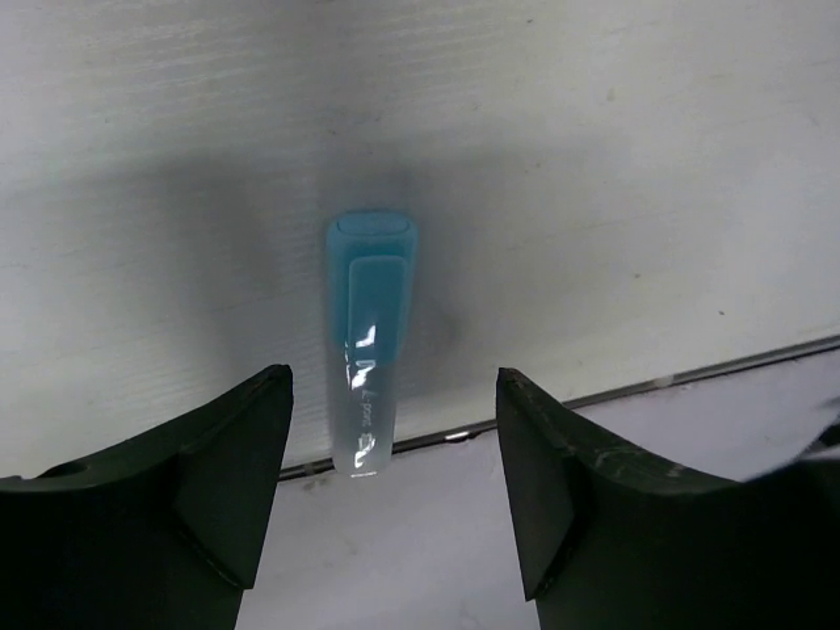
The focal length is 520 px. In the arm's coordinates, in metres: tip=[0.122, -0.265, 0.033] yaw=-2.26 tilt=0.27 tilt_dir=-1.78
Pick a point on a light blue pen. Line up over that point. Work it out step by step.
Light blue pen: at (372, 243)
Going straight down, the gripper lands at: (385, 355)
Error right in the picture ≈ -0.002 m
Error up in the picture ≈ 0.040 m
Picture right, in the arm's axes = (cos(yaw), sin(yaw)) = (cos(-2.26), sin(-2.26)) = (-0.636, -0.772)
Picture up, in the arm's axes = (-sin(yaw), cos(yaw)) = (0.772, -0.636)
Move = error right × picture right + error up × picture up = -0.002 × (-0.636, -0.772) + 0.040 × (0.772, -0.636) = (0.032, -0.024) m
Target = tip + move = (0.122, -0.265) + (0.032, -0.024) = (0.154, -0.289) m
Distance to move = √(0.032² + (-0.024)²) = 0.040 m
Already lined up (within 0.02 m)? 0.040 ≥ 0.02, so no
